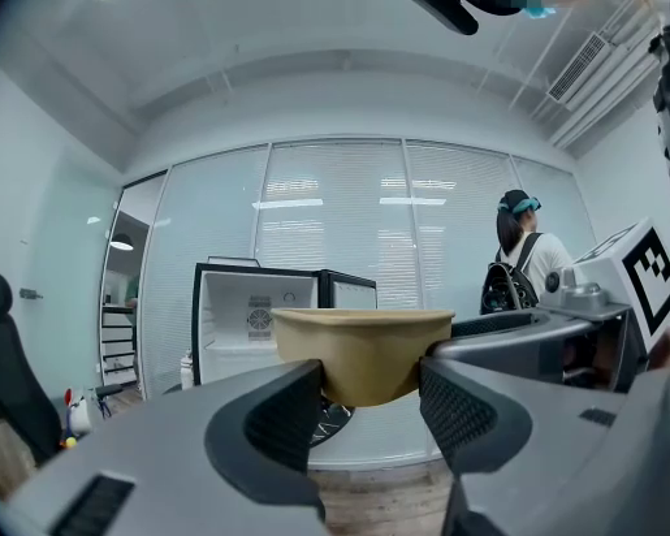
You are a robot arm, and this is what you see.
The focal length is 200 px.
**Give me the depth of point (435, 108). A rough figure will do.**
5 feet

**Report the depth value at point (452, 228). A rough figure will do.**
4 feet

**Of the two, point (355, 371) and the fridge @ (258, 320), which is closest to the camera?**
Point (355, 371)

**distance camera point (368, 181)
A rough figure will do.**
4 feet

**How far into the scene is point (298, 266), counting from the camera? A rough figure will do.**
4 feet

